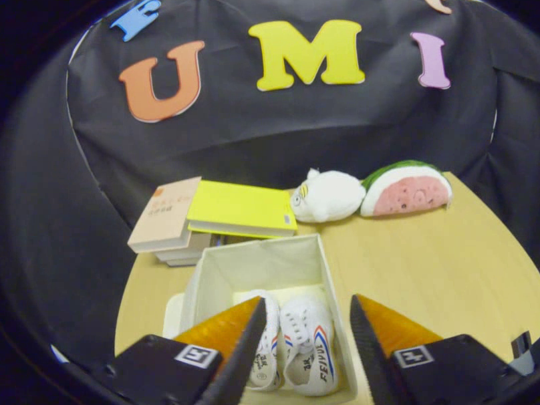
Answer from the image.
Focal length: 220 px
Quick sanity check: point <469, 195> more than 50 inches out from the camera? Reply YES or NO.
NO
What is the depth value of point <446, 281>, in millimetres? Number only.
302
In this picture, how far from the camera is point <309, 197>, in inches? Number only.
20.2
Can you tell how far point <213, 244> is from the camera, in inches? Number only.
19.7
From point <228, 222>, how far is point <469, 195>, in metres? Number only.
0.807
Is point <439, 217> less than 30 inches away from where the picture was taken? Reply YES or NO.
YES
